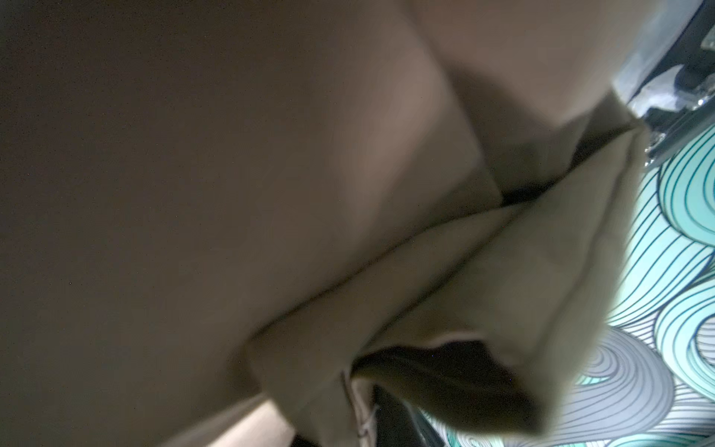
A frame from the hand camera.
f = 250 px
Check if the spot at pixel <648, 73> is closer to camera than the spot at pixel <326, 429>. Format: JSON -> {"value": false}
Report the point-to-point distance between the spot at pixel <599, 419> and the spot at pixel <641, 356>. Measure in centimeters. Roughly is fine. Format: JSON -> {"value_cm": 15}
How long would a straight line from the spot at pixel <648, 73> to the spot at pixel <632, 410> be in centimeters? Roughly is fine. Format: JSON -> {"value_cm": 57}
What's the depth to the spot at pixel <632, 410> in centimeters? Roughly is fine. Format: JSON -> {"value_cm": 45}
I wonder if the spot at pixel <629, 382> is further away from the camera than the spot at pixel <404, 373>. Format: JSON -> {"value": true}
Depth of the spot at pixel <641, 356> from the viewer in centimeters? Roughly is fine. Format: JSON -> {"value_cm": 44}
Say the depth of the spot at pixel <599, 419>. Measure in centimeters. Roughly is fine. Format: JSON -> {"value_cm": 49}
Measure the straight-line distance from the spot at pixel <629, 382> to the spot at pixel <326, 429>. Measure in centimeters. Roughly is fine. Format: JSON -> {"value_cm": 68}
